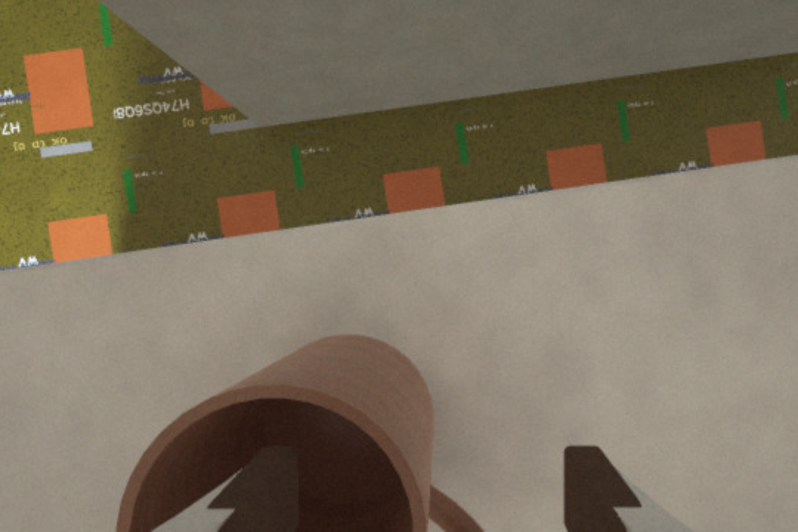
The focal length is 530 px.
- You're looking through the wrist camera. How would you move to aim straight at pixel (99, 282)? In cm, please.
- left 13.5 centimetres; up 4.1 centimetres
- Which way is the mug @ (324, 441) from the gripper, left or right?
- left
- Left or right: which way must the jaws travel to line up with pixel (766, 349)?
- right
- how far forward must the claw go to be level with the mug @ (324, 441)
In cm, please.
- approximately 8.6 centimetres
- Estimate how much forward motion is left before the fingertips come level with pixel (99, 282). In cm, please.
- approximately 9.1 centimetres
